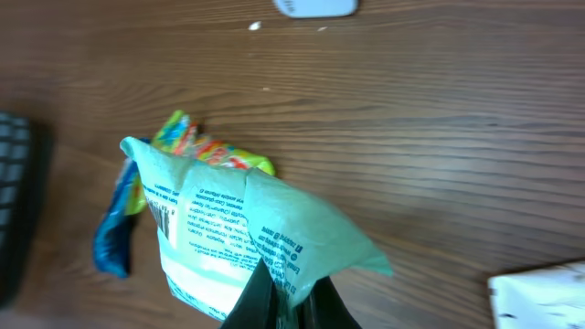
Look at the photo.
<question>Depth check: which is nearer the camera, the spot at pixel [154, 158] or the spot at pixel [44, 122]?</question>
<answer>The spot at pixel [154, 158]</answer>
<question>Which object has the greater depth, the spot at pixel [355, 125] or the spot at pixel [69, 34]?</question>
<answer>The spot at pixel [69, 34]</answer>
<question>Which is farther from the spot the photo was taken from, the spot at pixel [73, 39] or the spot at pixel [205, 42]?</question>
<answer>The spot at pixel [73, 39]</answer>
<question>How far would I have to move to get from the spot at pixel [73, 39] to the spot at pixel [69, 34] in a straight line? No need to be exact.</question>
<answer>~23 millimeters</answer>
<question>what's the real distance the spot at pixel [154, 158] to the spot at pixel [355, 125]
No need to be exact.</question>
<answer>~218 millimeters</answer>
